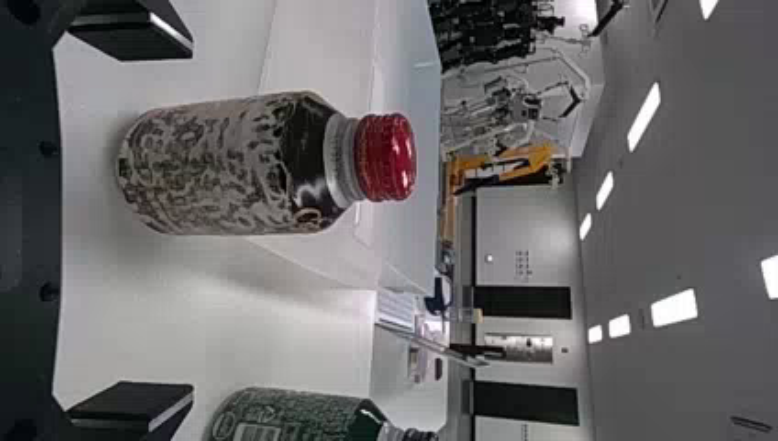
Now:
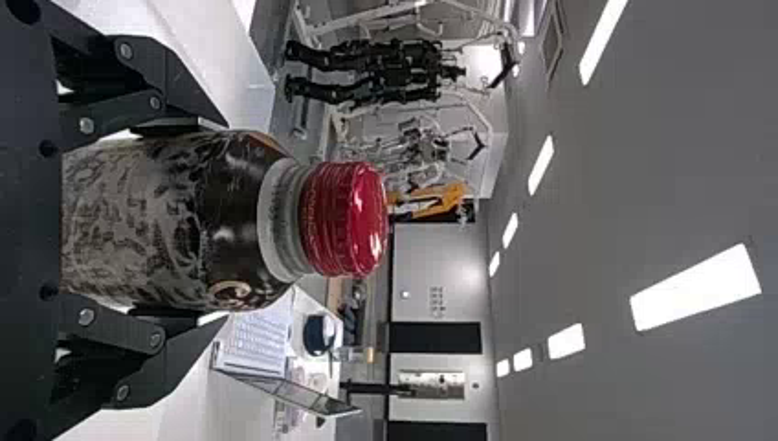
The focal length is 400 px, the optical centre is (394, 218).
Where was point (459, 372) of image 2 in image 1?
[547, 336]
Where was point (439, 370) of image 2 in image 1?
[526, 334]
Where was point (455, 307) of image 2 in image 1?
[543, 272]
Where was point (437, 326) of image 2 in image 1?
[524, 290]
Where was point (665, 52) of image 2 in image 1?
out of view
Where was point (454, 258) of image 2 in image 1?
[541, 221]
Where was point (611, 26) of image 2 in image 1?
out of view
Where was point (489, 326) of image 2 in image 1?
[579, 290]
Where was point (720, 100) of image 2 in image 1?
out of view
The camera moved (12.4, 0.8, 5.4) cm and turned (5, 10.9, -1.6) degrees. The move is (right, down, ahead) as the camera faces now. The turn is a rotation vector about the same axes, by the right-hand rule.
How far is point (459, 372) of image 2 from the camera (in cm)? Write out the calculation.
Match in image 1: (547, 336)
Lens distortion: small
Corrected for the turn = (547, 336) rotated by (-5, -10.9, 1.6) degrees = (464, 371)
Disparity in x = 464 − 459 = 5 px, too small to triangulate
Depth by eye ≈ 746.2 cm
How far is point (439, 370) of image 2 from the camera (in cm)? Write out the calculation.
Match in image 1: (526, 334)
Lens distortion: small
Corrected for the turn = (526, 334) rotated by (-5, -10.9, 1.6) degrees = (445, 370)
Disparity in x = 445 − 439 = 6 px, too small to triangulate
Depth by eye ≈ 750.6 cm
